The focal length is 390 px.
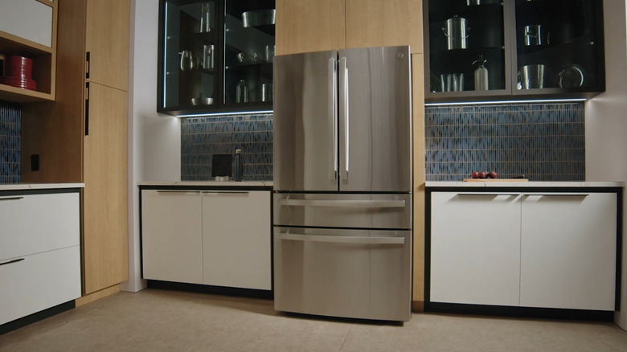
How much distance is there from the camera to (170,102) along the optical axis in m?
3.23

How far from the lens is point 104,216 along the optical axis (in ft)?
9.02

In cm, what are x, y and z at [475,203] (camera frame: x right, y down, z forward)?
(98, 17, 237)

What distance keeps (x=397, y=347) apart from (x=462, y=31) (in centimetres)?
214

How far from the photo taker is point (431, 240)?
2418 mm

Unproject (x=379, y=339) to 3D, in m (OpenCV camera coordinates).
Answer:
(0.35, 0.87, 2.09)

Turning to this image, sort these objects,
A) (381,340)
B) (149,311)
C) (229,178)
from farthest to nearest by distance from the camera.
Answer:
(229,178) → (149,311) → (381,340)

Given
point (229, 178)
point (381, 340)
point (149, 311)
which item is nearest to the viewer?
point (381, 340)

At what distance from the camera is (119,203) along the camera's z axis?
9.47ft

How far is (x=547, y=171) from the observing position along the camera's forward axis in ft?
9.32

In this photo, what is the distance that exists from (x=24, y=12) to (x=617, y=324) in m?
4.04

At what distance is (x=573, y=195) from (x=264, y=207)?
6.21ft

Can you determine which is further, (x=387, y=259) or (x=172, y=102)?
(x=172, y=102)

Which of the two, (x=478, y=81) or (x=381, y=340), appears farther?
(x=478, y=81)

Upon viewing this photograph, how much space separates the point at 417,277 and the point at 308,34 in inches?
68.9

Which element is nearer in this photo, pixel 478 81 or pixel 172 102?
pixel 478 81

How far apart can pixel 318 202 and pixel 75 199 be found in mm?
1581

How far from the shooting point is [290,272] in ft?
7.85

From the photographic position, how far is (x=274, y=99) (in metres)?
2.45

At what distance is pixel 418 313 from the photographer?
2.46 m

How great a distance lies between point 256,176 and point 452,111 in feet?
5.45

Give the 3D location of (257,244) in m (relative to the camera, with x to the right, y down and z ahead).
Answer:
(-0.38, 0.47, 2.68)

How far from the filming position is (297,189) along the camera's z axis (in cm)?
238
